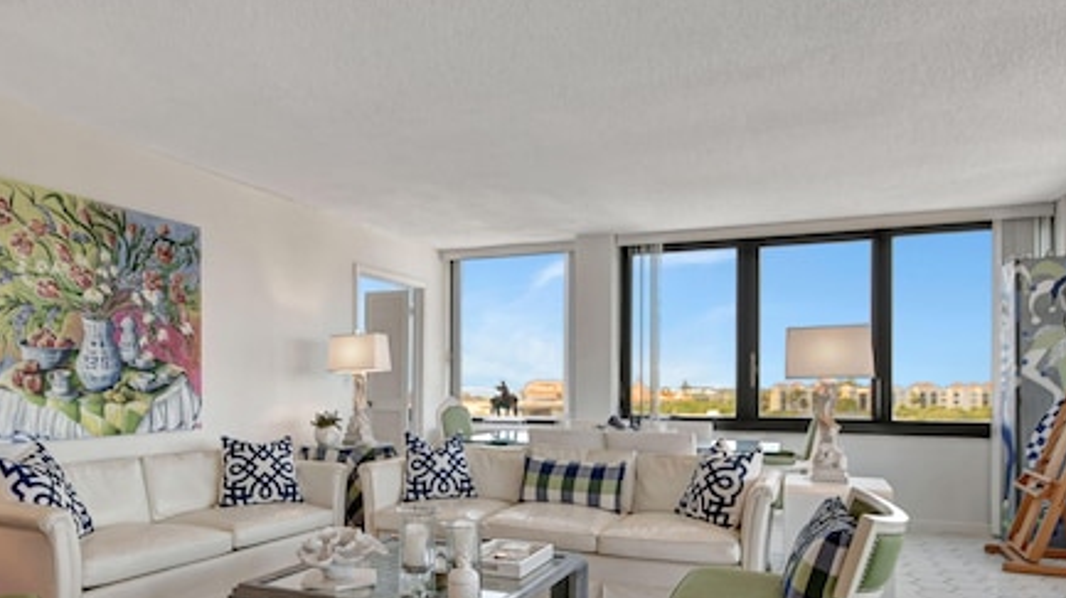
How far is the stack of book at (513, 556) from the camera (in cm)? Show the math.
Endpoints: (480, 549), (554, 557)
True size: about 28.6 cm
Size in the image = sqrt((554 - 480)^2 + (557 - 549)^2) = 74 px
Focal length: about 790 px
Depth = focal length * true size / size in the image = 790 * 28.6 / 74 = 305.3 cm
